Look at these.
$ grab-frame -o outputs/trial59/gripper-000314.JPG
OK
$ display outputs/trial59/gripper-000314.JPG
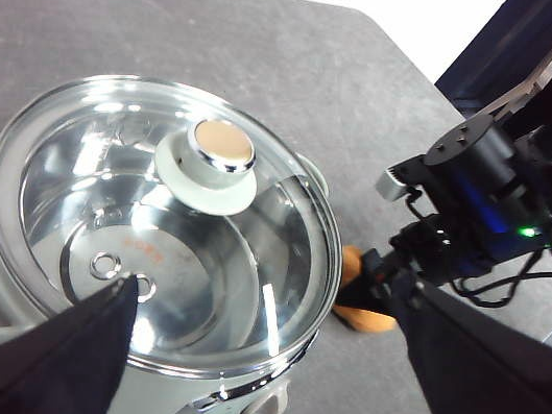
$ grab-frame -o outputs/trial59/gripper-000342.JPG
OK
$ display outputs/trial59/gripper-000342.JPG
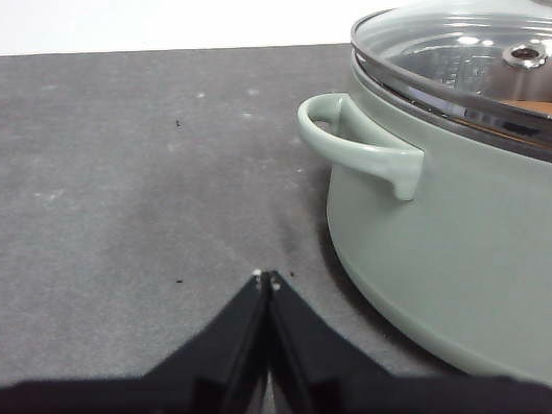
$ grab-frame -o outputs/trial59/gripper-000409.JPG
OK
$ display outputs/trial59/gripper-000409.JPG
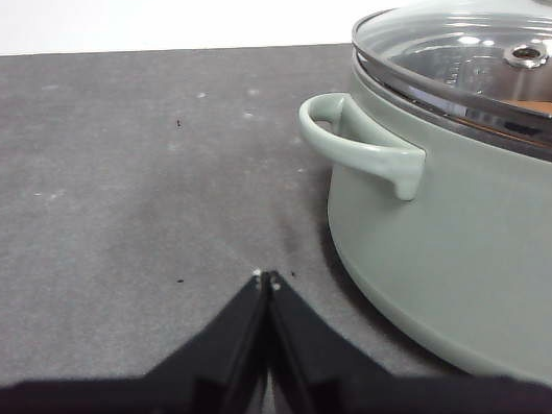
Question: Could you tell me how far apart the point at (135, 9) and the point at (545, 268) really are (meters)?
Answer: 0.659 meters

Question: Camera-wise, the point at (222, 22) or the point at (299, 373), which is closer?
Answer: the point at (299, 373)

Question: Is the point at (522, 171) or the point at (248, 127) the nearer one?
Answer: the point at (522, 171)

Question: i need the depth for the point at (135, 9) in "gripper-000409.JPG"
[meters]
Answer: 0.678 meters

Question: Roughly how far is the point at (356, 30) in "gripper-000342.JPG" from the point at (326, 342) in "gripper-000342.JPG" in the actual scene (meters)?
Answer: 0.217 meters

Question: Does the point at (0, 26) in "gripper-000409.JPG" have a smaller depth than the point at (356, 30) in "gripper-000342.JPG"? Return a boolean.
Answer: false

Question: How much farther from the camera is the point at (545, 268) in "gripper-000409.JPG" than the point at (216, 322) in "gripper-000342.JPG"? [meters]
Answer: 0.082 meters

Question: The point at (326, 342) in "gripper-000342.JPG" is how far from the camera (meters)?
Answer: 0.091 meters

